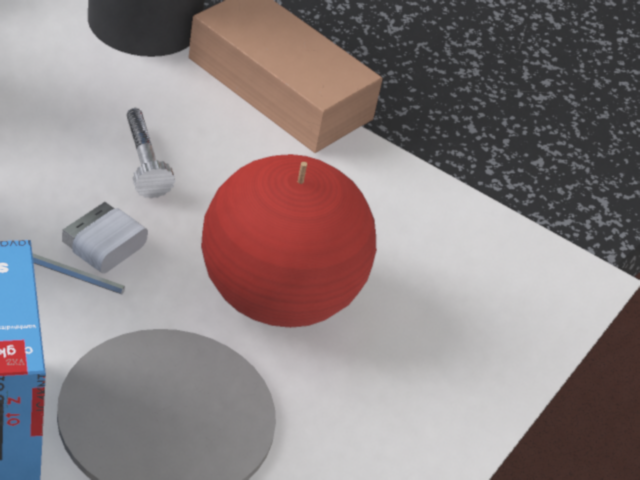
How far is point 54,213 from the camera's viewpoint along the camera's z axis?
2.425 ft

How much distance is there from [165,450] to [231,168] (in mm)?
178

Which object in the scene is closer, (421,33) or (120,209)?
(120,209)

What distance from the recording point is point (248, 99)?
32.00 inches

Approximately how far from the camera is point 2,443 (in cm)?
60.4

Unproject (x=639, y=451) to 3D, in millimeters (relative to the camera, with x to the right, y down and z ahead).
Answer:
(356, 236, 1799)

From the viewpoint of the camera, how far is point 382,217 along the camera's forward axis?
2.528ft

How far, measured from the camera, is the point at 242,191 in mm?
675

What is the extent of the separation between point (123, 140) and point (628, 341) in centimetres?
123.8

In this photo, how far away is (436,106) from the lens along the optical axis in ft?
2.752

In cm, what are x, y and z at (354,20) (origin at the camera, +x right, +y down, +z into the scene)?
(1.9, -12.0, 88.1)

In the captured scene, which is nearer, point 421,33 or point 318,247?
point 318,247

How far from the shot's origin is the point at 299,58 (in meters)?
0.802

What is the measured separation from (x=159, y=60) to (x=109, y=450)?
25.5cm

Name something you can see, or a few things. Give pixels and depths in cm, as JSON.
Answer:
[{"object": "coaster", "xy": [165, 410], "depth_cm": 66.3}, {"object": "bolt", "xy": [150, 169], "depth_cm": 74.3}]

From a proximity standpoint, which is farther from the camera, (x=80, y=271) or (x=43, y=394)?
(x=80, y=271)

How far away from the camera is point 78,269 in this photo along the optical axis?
712 millimetres

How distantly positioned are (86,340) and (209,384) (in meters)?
0.057
